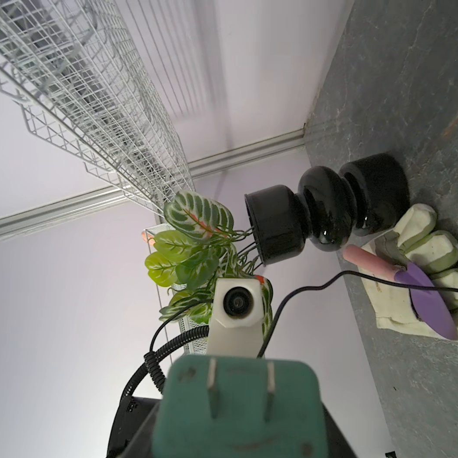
What would the black plant pot at (358, 200) measure tip to tip, in millimeters?
The maximum extent of the black plant pot at (358, 200) is roughly 183 mm.

please estimate depth for the green adapter at (239, 444)
(in millimeters)
The green adapter at (239, 444) sits 64 mm from the camera.

I'd like the distance from the camera to the black plant pot at (358, 200). (in millimeters)
The camera sees the black plant pot at (358, 200) at a depth of 349 mm.

Say how far the black plant pot at (358, 200) is from the green adapter at (239, 444). (in millimeters)
The distance from the black plant pot at (358, 200) to the green adapter at (239, 444) is 336 mm.

